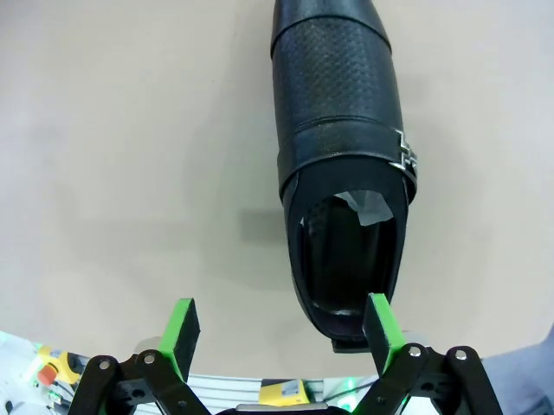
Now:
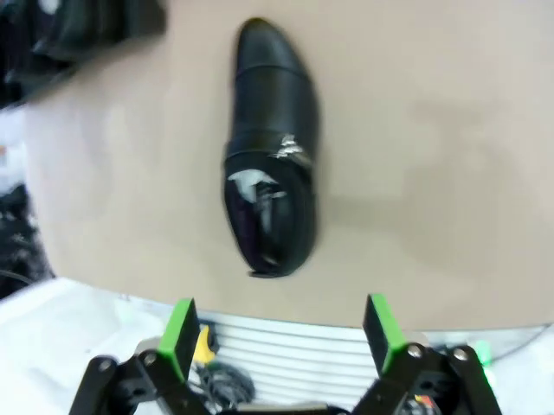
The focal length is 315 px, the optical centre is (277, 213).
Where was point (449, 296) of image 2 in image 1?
[257, 348]
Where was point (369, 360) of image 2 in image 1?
[221, 383]
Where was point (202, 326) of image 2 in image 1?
[61, 349]
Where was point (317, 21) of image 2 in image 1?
[81, 38]
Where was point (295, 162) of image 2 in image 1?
moved
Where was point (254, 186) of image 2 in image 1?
moved
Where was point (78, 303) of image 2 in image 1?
out of view
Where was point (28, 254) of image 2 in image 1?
out of view
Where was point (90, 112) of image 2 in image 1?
out of view
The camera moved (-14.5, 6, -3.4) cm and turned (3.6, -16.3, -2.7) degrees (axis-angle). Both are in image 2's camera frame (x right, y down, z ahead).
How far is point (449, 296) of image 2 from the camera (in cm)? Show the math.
Match in image 1: (257, 348)
Lens distortion: too large to triangulate
Depth ≈ 32.2 cm
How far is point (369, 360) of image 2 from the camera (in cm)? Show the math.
Match in image 1: (221, 383)
Lens distortion: too large to triangulate
Depth ≈ 52.8 cm
